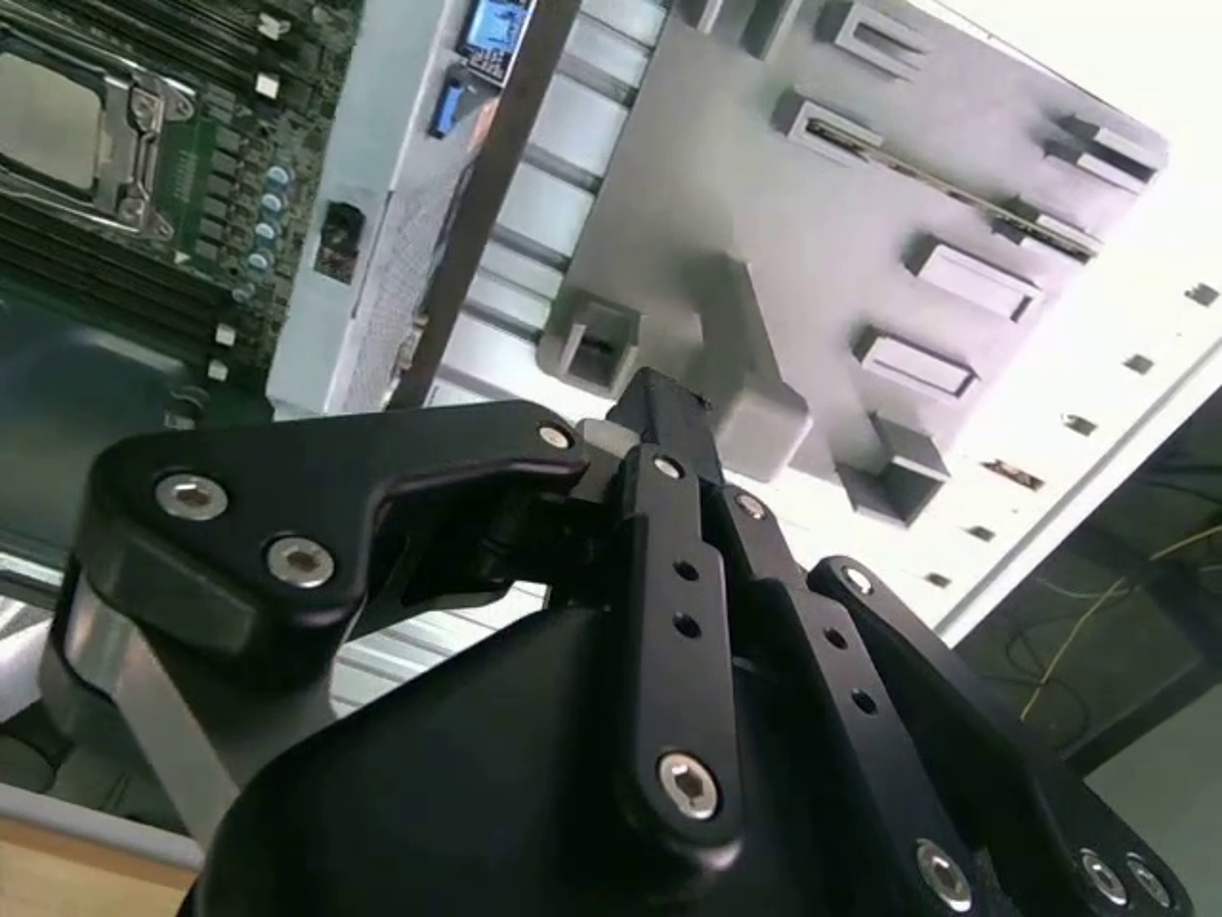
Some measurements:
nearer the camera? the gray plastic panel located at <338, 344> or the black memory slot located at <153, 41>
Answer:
the gray plastic panel
